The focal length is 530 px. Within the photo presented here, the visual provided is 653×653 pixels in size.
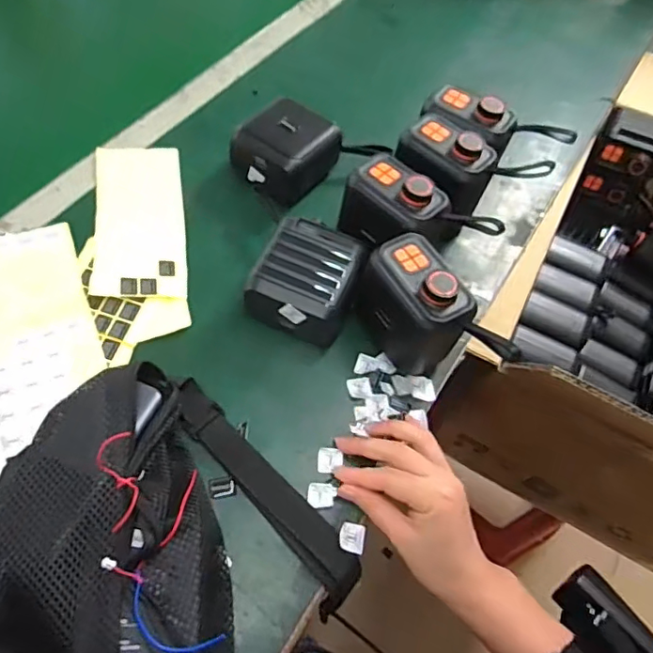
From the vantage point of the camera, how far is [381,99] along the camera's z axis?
705mm

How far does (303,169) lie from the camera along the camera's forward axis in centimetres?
53.2

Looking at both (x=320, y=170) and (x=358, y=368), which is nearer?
(x=358, y=368)

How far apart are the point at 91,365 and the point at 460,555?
1.037ft

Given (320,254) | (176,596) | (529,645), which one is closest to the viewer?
(176,596)

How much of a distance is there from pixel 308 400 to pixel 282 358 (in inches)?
1.76

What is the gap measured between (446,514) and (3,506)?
29.0cm

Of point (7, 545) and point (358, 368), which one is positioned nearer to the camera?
point (7, 545)

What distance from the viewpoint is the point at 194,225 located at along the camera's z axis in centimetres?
51.7

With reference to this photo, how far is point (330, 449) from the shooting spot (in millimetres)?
428

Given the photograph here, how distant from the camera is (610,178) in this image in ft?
2.583

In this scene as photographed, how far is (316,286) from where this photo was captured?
45.1 centimetres

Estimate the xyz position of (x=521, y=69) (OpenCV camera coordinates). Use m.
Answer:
(0.253, -0.341, 0.722)

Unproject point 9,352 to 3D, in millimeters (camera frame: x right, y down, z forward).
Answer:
(-262, 21, 416)

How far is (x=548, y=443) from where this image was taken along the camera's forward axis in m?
0.617

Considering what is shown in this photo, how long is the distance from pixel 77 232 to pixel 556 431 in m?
0.533

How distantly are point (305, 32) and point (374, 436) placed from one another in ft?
1.843

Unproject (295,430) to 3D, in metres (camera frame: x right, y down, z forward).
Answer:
(-0.028, 0.084, 0.432)

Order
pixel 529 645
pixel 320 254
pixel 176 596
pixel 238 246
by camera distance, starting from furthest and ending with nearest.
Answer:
pixel 238 246 > pixel 320 254 > pixel 529 645 > pixel 176 596

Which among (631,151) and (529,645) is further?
(631,151)

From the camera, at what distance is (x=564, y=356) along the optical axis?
644mm

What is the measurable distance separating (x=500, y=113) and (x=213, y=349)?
35.0cm

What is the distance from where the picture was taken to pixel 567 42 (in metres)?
0.744
